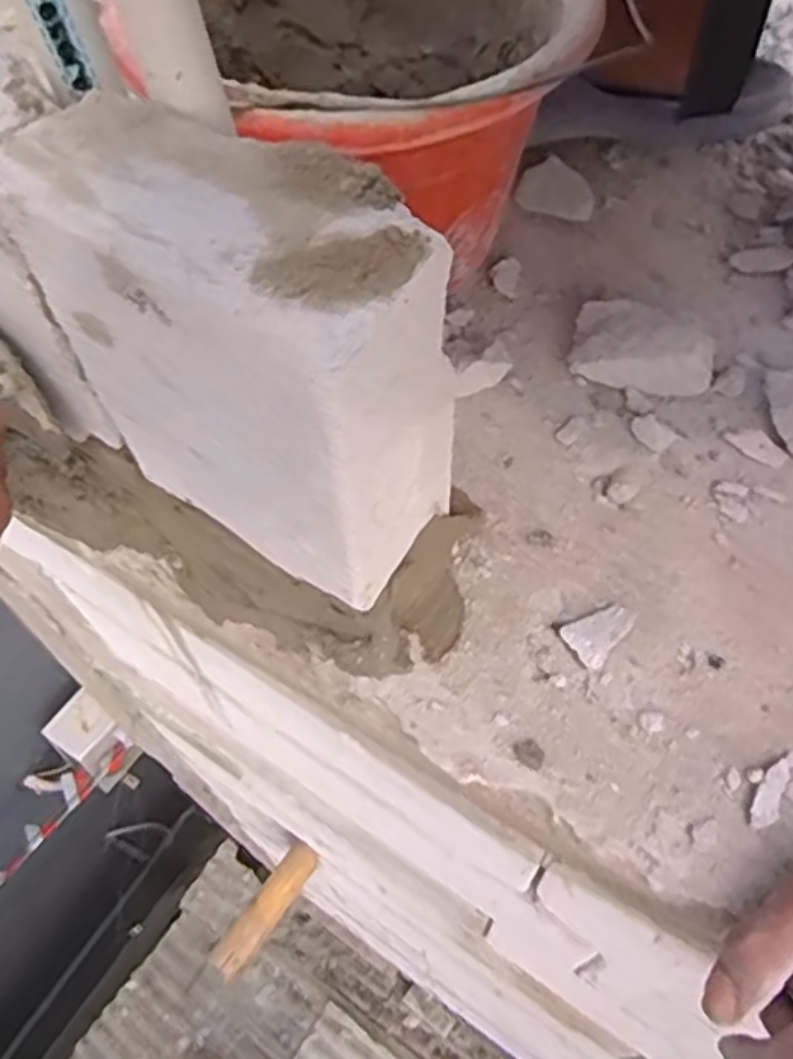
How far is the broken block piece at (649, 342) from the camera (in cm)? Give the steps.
Edge pixels: (573, 334), (714, 365)
Actual size ≈ 7.9 cm
Size in pixels = √((714 − 573)² + (365 − 334)²) = 144 px
Focal length ≈ 840 px
Distance = focal length × actual size / size in pixels = 840 × 7.9 / 144 = 46.1 cm
